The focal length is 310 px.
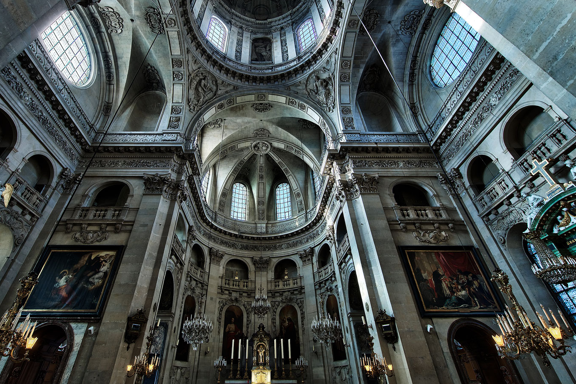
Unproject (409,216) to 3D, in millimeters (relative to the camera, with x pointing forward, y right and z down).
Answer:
(14832, 5433, 950)

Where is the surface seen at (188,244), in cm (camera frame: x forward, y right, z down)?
(1865, -615, 300)

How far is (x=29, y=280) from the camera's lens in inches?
379

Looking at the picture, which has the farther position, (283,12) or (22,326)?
(283,12)

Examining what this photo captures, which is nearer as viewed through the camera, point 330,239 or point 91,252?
point 91,252

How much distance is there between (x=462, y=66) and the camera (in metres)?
14.7

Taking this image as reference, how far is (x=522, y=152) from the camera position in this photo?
12.3 m

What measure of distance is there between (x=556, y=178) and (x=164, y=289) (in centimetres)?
1700

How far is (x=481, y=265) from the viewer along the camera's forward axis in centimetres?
1355

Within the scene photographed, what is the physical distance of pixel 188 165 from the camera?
53.7 feet

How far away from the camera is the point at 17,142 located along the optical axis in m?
10.5

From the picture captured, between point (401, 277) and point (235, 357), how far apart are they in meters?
11.9

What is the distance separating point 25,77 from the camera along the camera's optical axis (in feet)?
34.3

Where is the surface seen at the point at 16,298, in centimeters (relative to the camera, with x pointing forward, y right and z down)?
(963, -879, 336)

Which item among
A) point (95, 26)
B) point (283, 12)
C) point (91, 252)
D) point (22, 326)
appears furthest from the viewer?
point (283, 12)

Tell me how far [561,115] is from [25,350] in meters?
18.0

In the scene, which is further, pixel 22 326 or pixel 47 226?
pixel 47 226

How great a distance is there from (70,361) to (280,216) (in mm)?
16788

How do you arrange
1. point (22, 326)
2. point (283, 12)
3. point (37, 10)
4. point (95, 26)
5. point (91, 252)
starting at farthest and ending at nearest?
1. point (283, 12)
2. point (95, 26)
3. point (91, 252)
4. point (22, 326)
5. point (37, 10)

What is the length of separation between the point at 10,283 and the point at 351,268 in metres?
14.7

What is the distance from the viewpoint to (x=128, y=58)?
1570 cm

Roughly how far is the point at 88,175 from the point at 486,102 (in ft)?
60.0

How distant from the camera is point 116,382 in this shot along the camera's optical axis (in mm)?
10351
